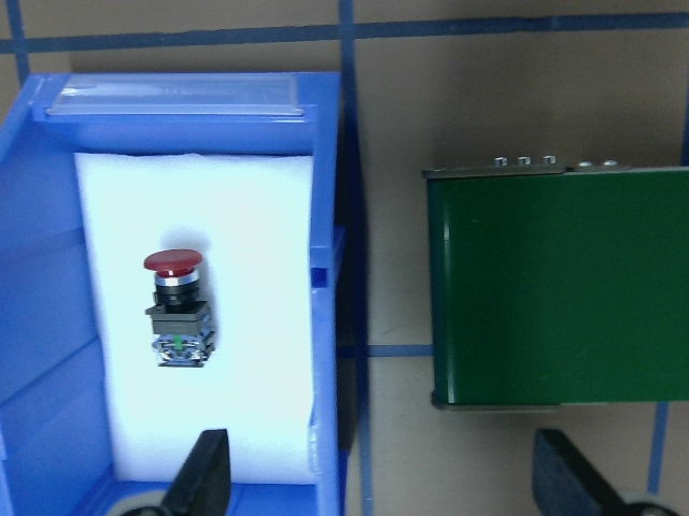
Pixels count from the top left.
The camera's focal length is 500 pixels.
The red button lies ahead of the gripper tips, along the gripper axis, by 7 inches.
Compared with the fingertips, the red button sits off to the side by 5 inches to the left.
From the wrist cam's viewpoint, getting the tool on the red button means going up.
